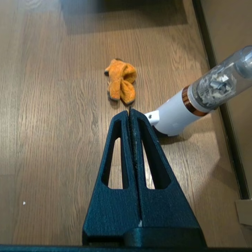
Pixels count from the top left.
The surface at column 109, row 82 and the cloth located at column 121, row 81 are 6.7cm apart.
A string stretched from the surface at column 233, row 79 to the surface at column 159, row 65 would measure 38.4cm.
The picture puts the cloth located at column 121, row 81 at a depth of 67.4cm.
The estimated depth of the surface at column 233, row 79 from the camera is 40.9cm.
